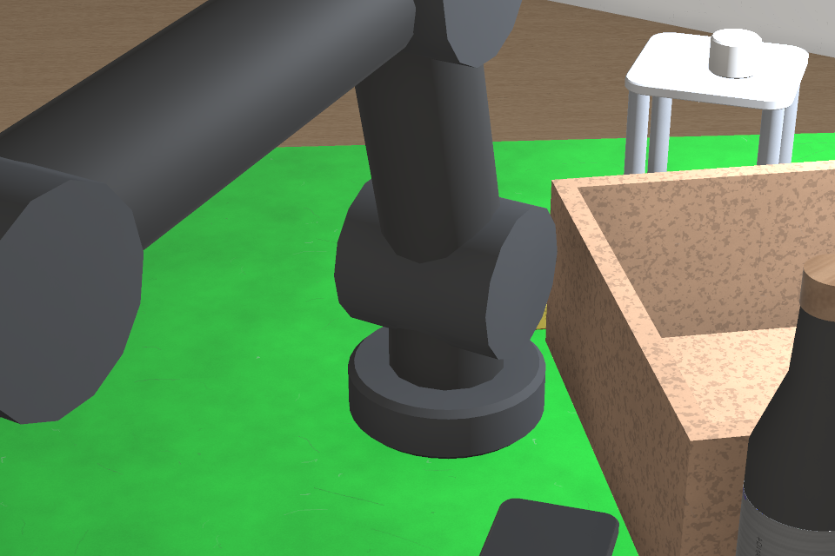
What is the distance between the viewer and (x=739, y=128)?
3.204 m

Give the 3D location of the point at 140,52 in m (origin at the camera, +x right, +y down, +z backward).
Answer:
(-0.118, -0.096, -0.689)

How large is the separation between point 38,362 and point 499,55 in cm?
303.7

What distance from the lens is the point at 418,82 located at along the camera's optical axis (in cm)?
84.6

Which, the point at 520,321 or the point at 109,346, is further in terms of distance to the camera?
the point at 520,321

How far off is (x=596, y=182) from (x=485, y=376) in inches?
5.94

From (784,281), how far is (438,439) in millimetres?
279

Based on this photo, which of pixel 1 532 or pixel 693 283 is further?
pixel 693 283

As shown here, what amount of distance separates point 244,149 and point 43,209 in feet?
0.466

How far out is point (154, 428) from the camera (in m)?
1.003

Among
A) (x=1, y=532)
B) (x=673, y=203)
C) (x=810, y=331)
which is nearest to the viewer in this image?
(x=810, y=331)

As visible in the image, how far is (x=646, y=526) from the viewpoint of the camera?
86.8 centimetres

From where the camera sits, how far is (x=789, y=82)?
1.165 m

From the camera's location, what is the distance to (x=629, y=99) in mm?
1179

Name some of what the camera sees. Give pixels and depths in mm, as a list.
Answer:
- cylinder (734, 53): 1162 mm

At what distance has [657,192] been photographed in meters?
1.037

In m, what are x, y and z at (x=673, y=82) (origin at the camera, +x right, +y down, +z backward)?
(0.185, -0.141, -1.168)

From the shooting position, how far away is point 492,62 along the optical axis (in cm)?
352.6
